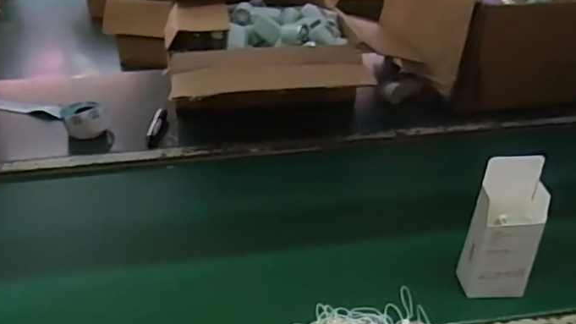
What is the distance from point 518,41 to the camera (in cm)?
95.5

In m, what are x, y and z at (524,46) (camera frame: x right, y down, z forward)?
(0.394, -0.193, 0.961)

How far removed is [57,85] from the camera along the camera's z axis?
1153 mm

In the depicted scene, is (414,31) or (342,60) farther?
(414,31)

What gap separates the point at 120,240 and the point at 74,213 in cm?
10.8

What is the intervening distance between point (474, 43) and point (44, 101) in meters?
0.850

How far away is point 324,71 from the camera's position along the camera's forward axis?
0.932 m

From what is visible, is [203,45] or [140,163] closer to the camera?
[140,163]

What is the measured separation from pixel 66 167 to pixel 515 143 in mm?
720

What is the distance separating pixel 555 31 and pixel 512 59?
0.076 m

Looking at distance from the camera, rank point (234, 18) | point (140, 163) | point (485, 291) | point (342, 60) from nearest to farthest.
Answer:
1. point (485, 291)
2. point (140, 163)
3. point (342, 60)
4. point (234, 18)

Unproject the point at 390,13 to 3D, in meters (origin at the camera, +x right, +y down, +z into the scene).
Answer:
(0.217, -0.315, 1.210)

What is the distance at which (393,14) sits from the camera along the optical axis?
3.927 feet

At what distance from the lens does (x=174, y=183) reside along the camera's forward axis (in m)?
1.034

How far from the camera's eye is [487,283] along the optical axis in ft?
2.035

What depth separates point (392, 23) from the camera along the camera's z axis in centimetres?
119.7

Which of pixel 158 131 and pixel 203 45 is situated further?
pixel 203 45

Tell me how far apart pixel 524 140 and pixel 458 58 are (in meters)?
0.172

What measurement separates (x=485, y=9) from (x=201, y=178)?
56.0cm

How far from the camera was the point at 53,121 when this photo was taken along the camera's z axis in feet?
3.198

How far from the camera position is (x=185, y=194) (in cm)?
104.8

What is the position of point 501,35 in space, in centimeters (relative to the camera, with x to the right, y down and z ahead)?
(34.9, -20.6, 94.2)

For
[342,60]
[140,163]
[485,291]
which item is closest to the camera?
[485,291]
